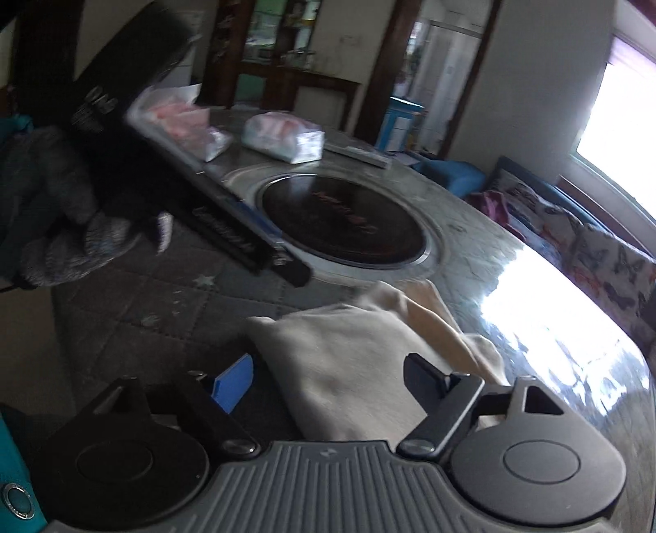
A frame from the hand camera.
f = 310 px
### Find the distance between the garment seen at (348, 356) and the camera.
18.8 centimeters

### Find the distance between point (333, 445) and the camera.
5.6 centimeters

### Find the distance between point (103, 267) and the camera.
21.7 centimeters

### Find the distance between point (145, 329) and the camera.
18.9 centimeters

